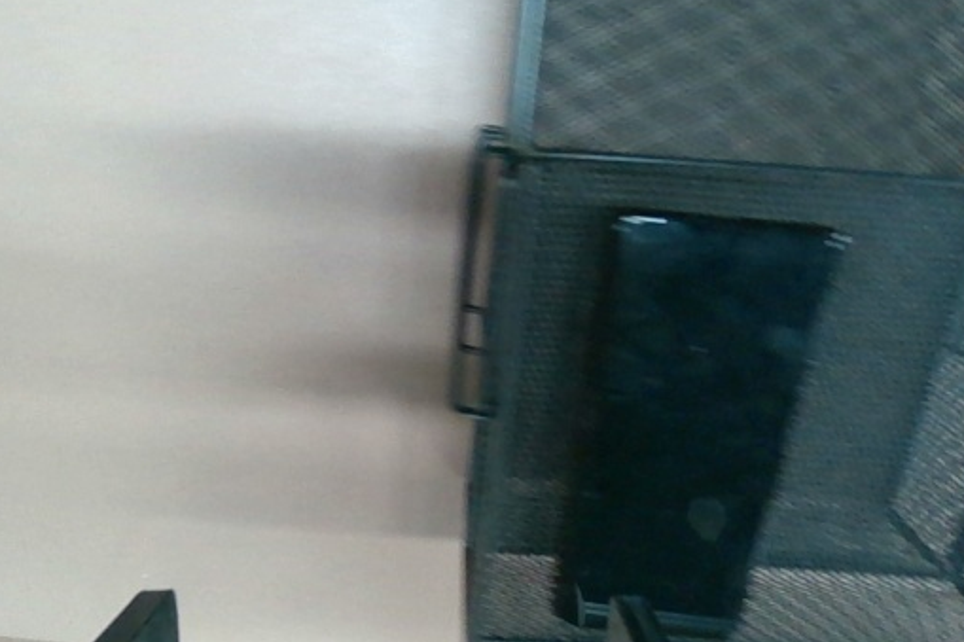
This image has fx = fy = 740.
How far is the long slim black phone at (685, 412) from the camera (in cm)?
25.5
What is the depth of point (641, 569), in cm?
27.6
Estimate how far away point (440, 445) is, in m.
0.405
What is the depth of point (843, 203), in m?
0.359
